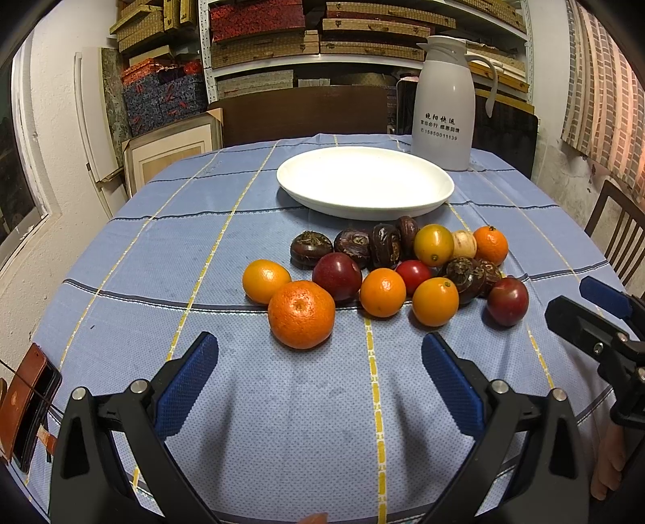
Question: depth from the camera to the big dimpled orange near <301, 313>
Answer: 152mm.

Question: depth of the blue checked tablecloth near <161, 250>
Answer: 273mm.

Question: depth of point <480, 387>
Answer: 63mm.

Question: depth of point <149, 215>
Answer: 351mm.

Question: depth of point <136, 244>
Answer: 289mm.

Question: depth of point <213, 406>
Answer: 136mm.

